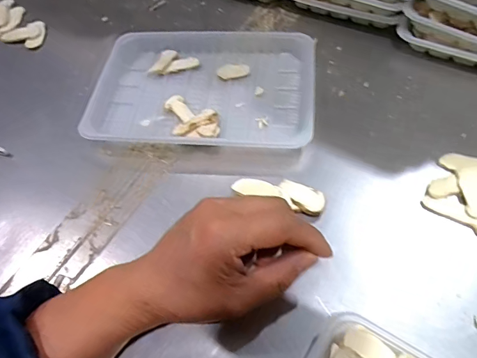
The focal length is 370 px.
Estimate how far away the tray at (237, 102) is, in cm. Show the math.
Endpoints: (96, 83), (314, 92)
Actual size ~ 24.1 cm
Apparent size = sqrt((314 - 96)**2 + (92 - 83)**2) = 218 px
Distance from the camera = focal length * actual size / apparent size = 370 * 24.1 / 218 = 40.9 cm
